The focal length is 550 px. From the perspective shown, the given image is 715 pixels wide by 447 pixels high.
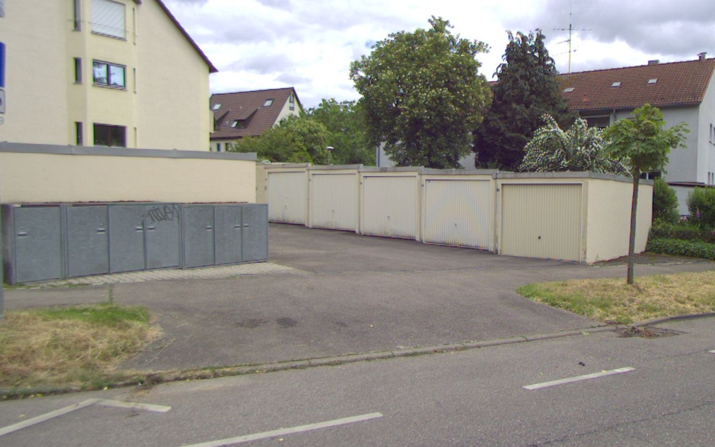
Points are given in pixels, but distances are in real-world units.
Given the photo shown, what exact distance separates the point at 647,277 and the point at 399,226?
9.97 m

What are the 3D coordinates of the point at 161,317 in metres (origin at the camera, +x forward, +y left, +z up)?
(7.63, 2.52, -1.18)

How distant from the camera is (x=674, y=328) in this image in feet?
25.0

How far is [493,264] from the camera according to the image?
13.1m

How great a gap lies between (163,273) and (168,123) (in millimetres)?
21000

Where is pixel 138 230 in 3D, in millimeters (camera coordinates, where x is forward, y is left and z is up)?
(10991, 4039, -120)

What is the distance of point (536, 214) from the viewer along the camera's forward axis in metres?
15.7

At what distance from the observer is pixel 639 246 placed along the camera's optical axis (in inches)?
714

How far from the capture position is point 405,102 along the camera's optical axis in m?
24.7

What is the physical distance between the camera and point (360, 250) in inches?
598

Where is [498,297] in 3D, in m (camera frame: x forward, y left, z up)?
(9.41, -2.47, -1.23)

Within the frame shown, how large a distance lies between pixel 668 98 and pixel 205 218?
2523 centimetres

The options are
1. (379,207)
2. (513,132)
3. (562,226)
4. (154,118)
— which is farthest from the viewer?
(154,118)

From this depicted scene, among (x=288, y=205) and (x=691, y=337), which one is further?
(x=288, y=205)

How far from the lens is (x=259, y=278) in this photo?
10.3 m

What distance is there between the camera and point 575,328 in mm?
7665

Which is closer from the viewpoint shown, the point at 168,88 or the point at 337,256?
the point at 337,256

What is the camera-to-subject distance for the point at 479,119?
27990 mm

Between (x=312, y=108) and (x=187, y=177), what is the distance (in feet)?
151

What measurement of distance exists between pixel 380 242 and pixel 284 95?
5742 cm

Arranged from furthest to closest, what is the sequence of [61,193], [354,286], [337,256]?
[337,256], [61,193], [354,286]

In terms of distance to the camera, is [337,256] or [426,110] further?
[426,110]

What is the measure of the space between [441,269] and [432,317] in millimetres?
4390
